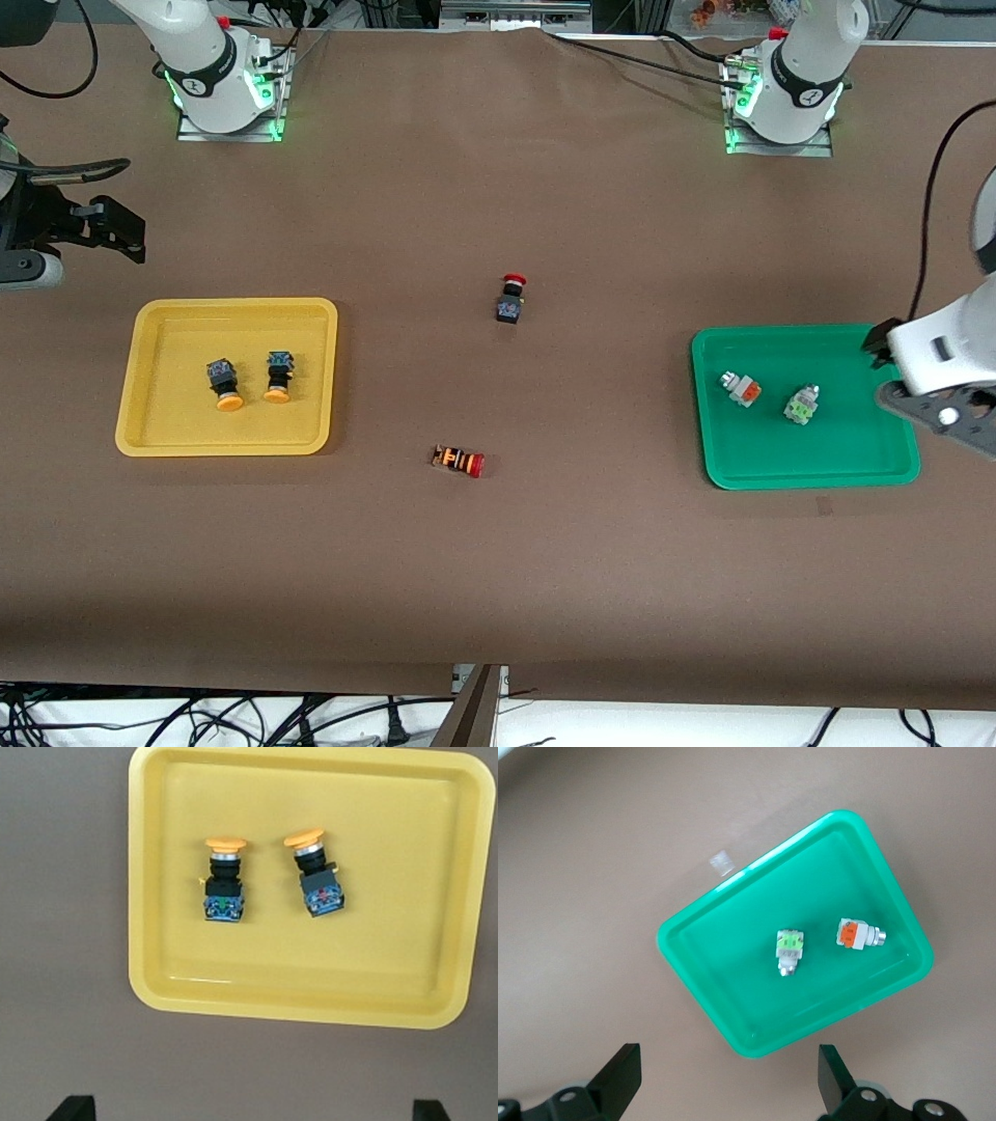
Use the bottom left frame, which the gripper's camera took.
| lateral move to align with the yellow tray located at (308, 1002) | 2.7 centimetres to the right |
| fingers to the yellow tray located at (308, 1002) forward along the tool axis | 37.6 centimetres |
